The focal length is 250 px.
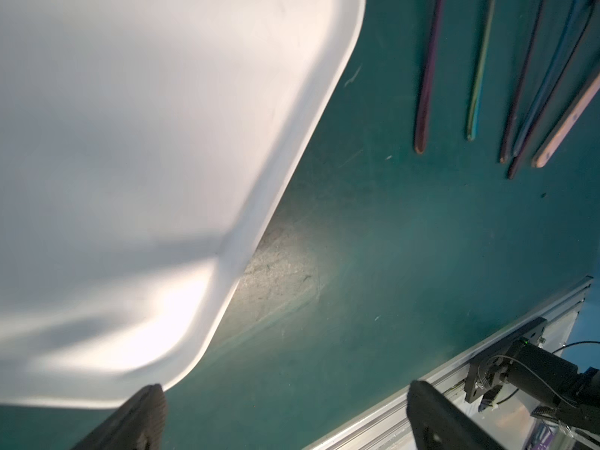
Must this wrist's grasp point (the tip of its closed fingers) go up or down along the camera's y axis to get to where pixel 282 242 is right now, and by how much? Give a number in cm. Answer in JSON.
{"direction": "up", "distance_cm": 4.7}

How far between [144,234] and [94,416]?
0.089 metres

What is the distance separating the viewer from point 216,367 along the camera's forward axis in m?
0.139

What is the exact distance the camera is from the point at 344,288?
17.6 centimetres

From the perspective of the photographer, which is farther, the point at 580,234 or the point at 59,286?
the point at 580,234

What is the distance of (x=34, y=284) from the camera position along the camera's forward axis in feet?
0.291

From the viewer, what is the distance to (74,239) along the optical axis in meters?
0.092

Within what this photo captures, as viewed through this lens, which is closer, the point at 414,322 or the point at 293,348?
the point at 293,348

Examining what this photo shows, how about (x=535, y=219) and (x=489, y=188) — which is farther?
(x=535, y=219)

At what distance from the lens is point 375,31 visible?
0.455 feet

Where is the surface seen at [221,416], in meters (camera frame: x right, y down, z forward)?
(-0.050, 0.113, 0.150)

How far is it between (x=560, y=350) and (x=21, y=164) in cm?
83.2

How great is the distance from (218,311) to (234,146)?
7.9 cm

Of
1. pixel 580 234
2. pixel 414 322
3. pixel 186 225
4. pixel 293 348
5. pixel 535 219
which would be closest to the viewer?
pixel 186 225

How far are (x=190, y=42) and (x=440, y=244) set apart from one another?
220mm

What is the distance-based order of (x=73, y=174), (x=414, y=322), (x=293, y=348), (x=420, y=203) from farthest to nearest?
(x=414, y=322)
(x=420, y=203)
(x=293, y=348)
(x=73, y=174)

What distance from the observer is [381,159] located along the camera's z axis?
163 millimetres

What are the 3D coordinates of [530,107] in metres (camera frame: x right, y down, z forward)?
(0.197, -0.094, 0.235)

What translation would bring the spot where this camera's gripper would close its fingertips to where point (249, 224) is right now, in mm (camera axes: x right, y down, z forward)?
(-21, -56, 36)

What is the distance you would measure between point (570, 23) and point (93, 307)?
379 millimetres

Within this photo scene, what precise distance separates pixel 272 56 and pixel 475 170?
7.51 inches

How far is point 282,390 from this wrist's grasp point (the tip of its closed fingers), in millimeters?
95

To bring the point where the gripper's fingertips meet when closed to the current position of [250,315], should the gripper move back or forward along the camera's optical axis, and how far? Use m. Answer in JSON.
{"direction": "forward", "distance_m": 0.050}

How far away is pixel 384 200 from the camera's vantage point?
0.174 metres

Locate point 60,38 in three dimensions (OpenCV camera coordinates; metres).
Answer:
(-0.076, -0.055, 0.079)

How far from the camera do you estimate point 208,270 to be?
0.122 meters

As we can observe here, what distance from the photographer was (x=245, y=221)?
126mm
